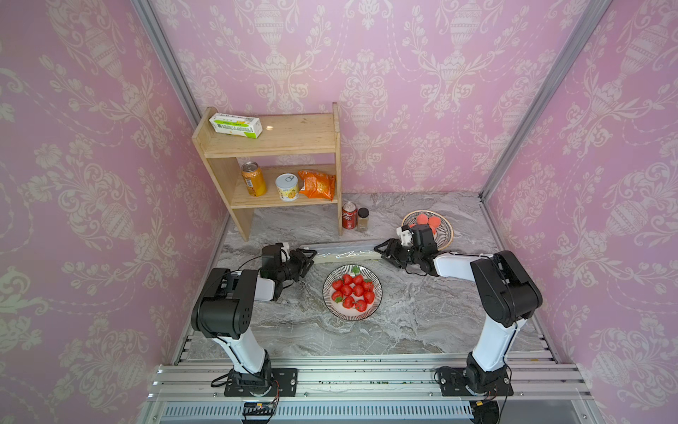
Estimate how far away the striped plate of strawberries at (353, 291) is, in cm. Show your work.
Edge pixels: (323, 291), (383, 291)
Real span ≈ 20.6 cm
Apparent span = 383 − 323 = 60 px
Focal length ≈ 260 px
Distance from the camera = focal length × real span / apparent span = 260 × 20.6 / 60 = 89.3 cm
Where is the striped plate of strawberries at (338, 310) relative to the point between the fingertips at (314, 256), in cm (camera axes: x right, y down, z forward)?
9.2, 16.6, -8.9
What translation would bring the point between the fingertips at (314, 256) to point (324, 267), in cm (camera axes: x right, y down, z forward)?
3.4, 4.6, 3.0
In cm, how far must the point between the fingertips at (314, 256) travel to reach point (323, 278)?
8.6
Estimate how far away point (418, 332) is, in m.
0.842
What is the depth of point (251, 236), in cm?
108.7
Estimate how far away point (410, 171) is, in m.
1.160
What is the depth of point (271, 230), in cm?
110.6
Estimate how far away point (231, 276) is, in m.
0.564
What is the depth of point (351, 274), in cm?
95.2
